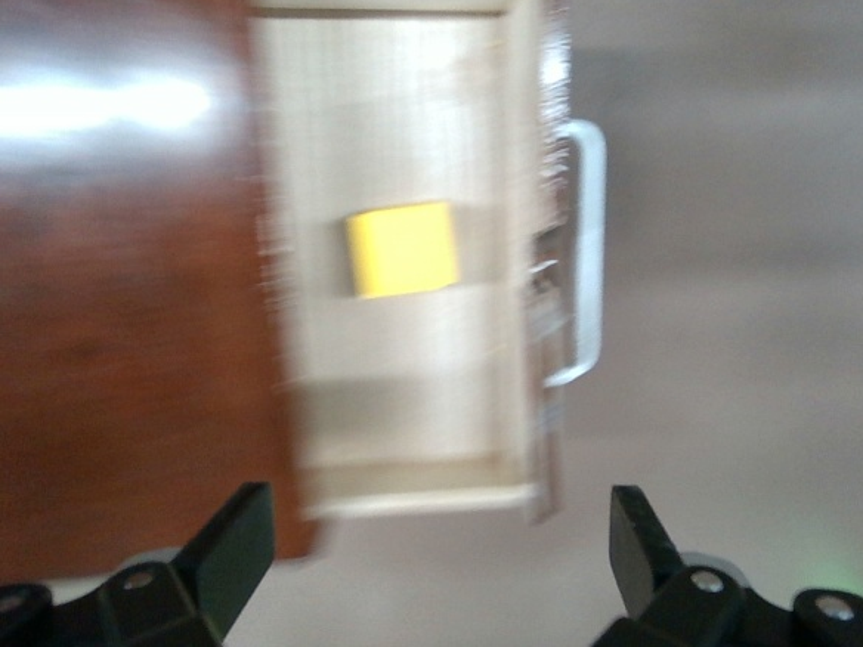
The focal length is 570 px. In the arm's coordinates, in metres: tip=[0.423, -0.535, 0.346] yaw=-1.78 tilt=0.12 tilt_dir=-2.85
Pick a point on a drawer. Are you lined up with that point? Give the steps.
Drawer: pixel (399, 129)
Where the gripper would land: (442, 325)
Offset right in the picture ≈ -0.022 m
Offset up in the picture ≈ 0.129 m
Picture right, in the arm's axes = (cos(yaw), sin(yaw)) = (cos(-1.78), sin(-1.78)) = (-0.208, -0.978)
Picture up, in the arm's axes = (-sin(yaw), cos(yaw)) = (0.978, -0.208)
Move = offset right × picture right + offset up × picture up = -0.022 × (-0.208, -0.978) + 0.129 × (0.978, -0.208) = (0.131, -0.005) m
Target = tip + move = (0.423, -0.535) + (0.131, -0.005) = (0.554, -0.540) m
Distance to move = √(0.131² + (-0.005)²) = 0.131 m
Lined up (within 0.02 m)? 0.131 ≥ 0.02, so no
